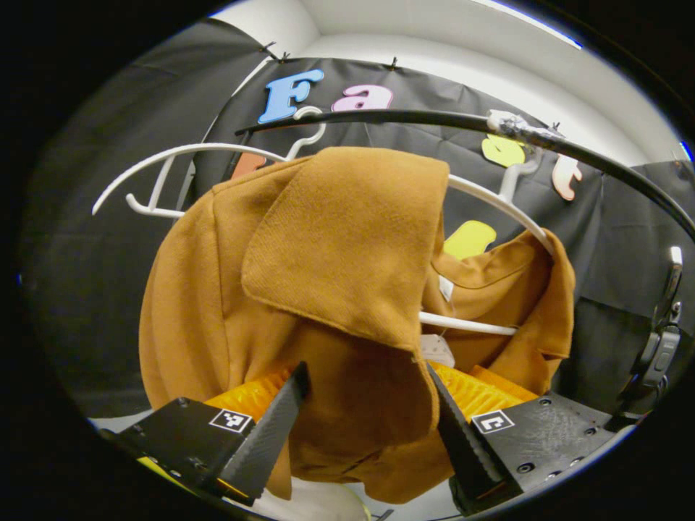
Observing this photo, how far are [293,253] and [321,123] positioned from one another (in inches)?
8.56

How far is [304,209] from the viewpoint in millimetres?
93

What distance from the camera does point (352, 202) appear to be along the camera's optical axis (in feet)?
0.29

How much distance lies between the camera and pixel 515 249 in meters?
0.14

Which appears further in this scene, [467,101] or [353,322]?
[467,101]

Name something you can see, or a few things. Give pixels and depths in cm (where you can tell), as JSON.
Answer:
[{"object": "brown coat", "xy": [340, 245], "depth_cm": 9.2}, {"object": "black rail", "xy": [412, 119], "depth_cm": 15.6}, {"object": "empty white hanger", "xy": [182, 150]}]

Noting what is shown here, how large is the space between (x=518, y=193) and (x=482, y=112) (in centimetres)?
37.5

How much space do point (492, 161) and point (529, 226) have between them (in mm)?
674

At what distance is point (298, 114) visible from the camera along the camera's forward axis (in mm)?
222

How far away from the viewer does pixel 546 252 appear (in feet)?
0.40

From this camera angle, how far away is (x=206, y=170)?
68.6cm

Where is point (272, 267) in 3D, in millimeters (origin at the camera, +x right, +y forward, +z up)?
(-31, 92, -3)

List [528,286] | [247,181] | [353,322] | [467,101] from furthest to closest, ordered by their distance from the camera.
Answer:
[467,101] > [528,286] > [247,181] > [353,322]

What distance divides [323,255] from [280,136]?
0.81 m

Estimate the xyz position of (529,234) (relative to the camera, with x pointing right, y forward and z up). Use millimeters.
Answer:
(131, 129, 22)

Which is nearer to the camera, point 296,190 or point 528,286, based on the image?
point 296,190

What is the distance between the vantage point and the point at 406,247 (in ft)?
0.29

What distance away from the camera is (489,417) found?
0.06 metres
